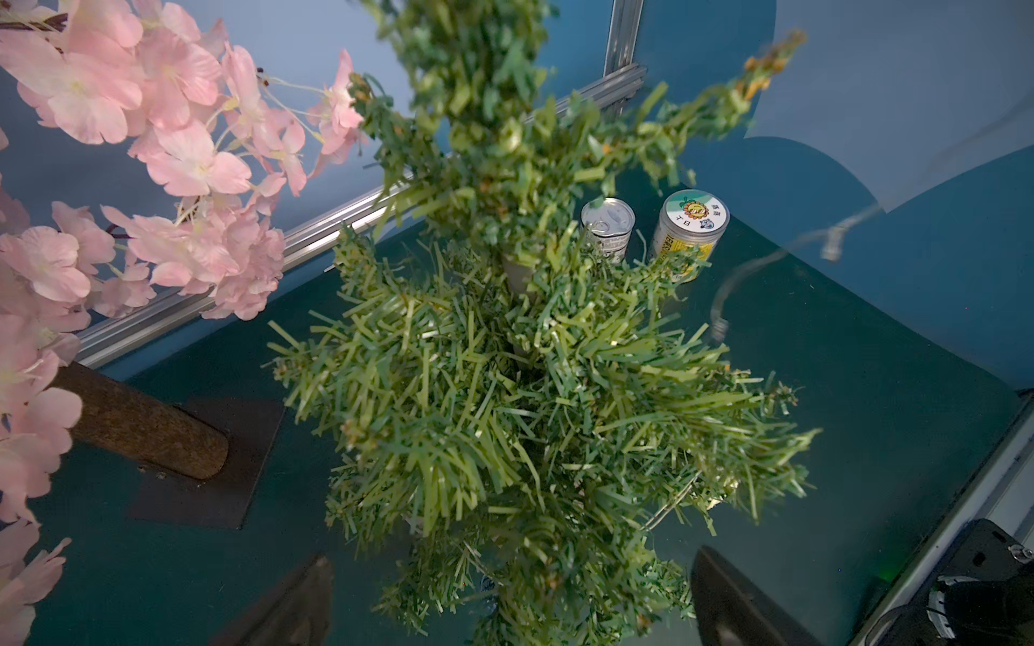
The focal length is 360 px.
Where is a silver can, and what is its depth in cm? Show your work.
Position in the image: (694, 213)
Opposite edges: (659, 219), (721, 235)
Size in the image = √((721 − 659)² + (235 − 219)²) = 64 px
True size ≈ 7.9 cm
Distance = focal length × true size / size in the image = 360 × 7.9 / 64 = 44.4 cm
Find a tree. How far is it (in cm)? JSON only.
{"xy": [529, 420], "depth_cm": 11.8}
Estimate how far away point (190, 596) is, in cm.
36.2
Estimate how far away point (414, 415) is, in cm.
10.9
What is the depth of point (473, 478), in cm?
10.2
